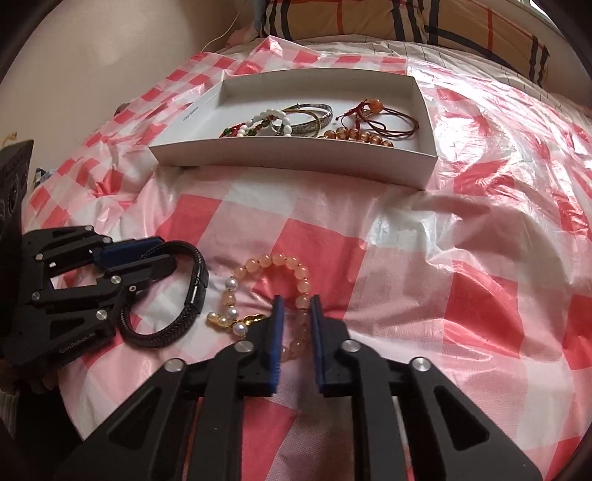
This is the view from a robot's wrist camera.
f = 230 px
Pixel 138,146 from pixel 357,193, distance?
A) 141.7 centimeters
B) 32.3 centimeters
C) 67.7 centimeters
-> B) 32.3 centimeters
depth of pixel 325,343
A) 8.1 centimeters
B) 5.0 centimeters
-> A) 8.1 centimeters
Check if pixel 320,380 is closer to camera than pixel 289,245.
A) No
B) Yes
-> B) Yes
How far is it from pixel 199,267 over to pixel 325,343?
A) 17.9 centimeters
B) 36.9 centimeters
C) 76.0 centimeters
D) 8.7 centimeters
-> D) 8.7 centimeters
Tell me how far into the scene pixel 290,54 sits, measured from the camera.
A) 8.7 centimeters
B) 43.4 centimeters
C) 25.3 centimeters
D) 14.8 centimeters
-> B) 43.4 centimeters
I'd like the distance from the camera to pixel 199,267.
A) 12.8 centimeters
B) 6.1 centimeters
-> A) 12.8 centimeters
What's nearer the camera in this picture, pixel 357,193 or pixel 138,146?
A) pixel 357,193
B) pixel 138,146
-> A) pixel 357,193
I want to know how far pixel 290,54 is from pixel 289,245.
A) 36.9 centimeters
B) 58.4 centimeters
-> B) 58.4 centimeters
